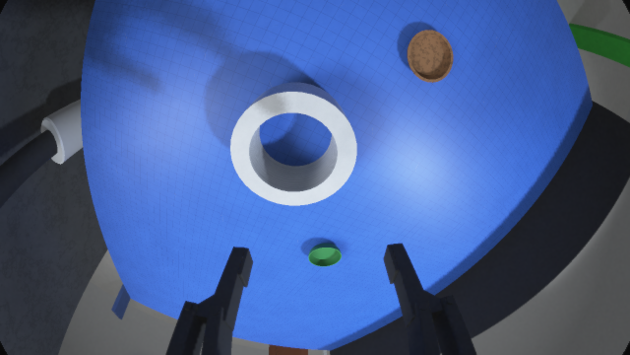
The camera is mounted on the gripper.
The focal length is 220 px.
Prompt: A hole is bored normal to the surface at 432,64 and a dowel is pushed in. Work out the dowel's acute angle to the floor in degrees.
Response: 90 degrees

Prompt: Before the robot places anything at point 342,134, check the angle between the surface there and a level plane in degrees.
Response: 0 degrees

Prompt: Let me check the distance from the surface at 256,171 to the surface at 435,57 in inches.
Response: 8 inches

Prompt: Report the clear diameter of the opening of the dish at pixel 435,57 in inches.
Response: 2 inches

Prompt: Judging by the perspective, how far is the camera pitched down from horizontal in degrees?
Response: 57 degrees

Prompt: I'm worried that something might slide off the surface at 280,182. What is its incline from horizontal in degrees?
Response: 90 degrees

